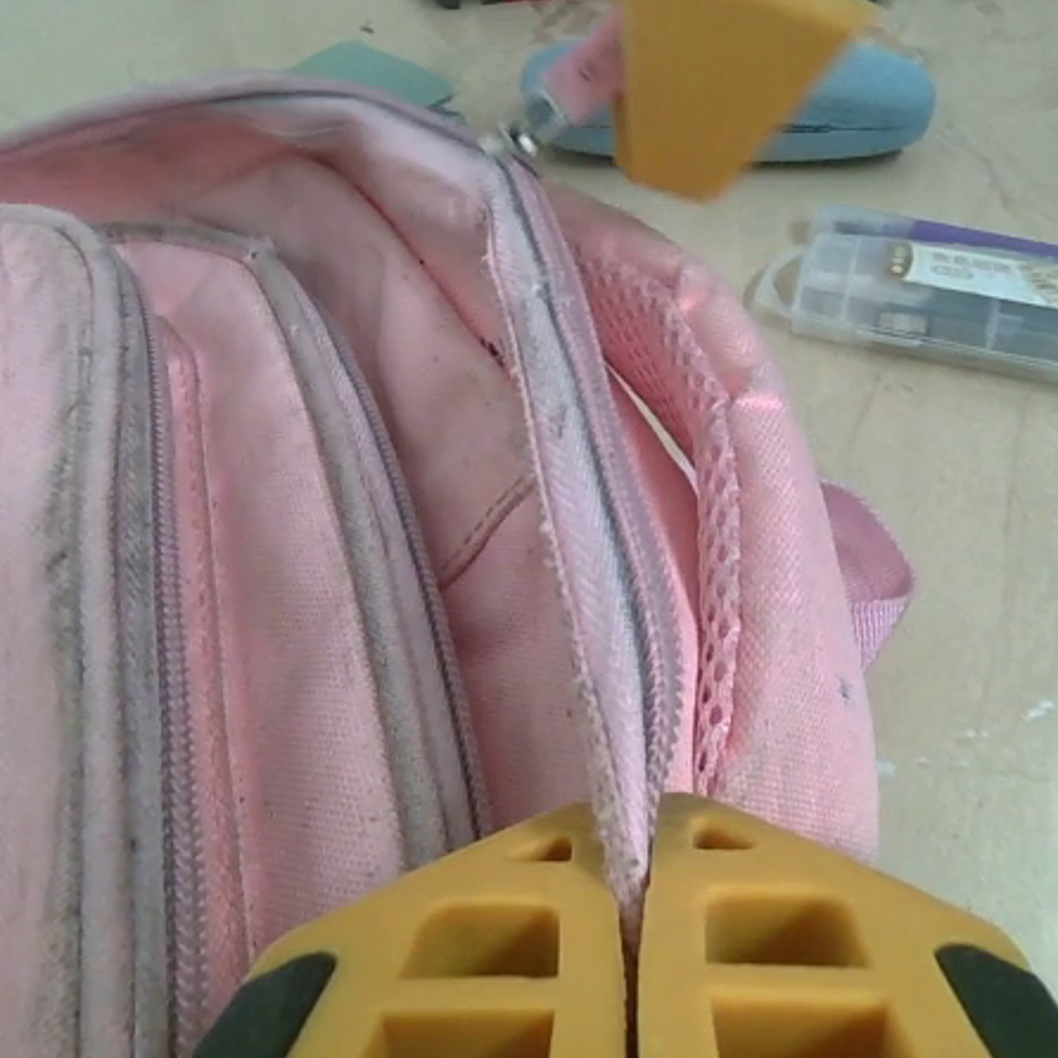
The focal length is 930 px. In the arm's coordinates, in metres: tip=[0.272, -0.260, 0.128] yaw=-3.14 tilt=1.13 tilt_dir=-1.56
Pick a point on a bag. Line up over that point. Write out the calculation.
Bag: at (352, 508)
Spot straight below the gripper: (626, 839)
Gap right in the picture ≈ -0.040 m
Gap up in the picture ≈ 0.050 m
Picture right, in the arm's axes = (cos(yaw), sin(yaw)) = (cos(-3.14), sin(-3.14)) = (-1.000, -0.002)
Picture up, in the arm's axes = (-sin(yaw), cos(yaw)) = (0.002, -1.000)
Move = gap right × picture right + gap up × picture up = -0.040 × (-1.000, -0.002) + 0.050 × (0.002, -1.000) = (0.040, -0.050) m
Target = tip + move = (0.272, -0.260) + (0.040, -0.050) = (0.312, -0.310) m
Length of the move = √(0.040² + (-0.050)²) = 0.064 m
Already lined up (within 0.02 m)? 0.064 ≥ 0.02, so no
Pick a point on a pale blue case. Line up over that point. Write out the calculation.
Pale blue case: at (869, 105)
Spot straight below the gripper: (626, 839)
Gap right in the picture ≈ 0.088 m
Gap up in the picture ≈ 0.302 m
Picture right, in the arm's axes = (cos(yaw), sin(yaw)) = (cos(-3.14), sin(-3.14)) = (-1.000, -0.002)
Picture up, in the arm's axes = (-sin(yaw), cos(yaw)) = (0.002, -1.000)
Move = gap right × picture right + gap up × picture up = 0.088 × (-1.000, -0.002) + 0.302 × (0.002, -1.000) = (-0.087, -0.302) m
Target = tip + move = (0.272, -0.260) + (-0.087, -0.302) = (0.185, -0.562) m
Length of the move = √((-0.087)² + (-0.302)²) = 0.314 m
Already lined up (within 0.02 m)? 0.314 ≥ 0.02, so no
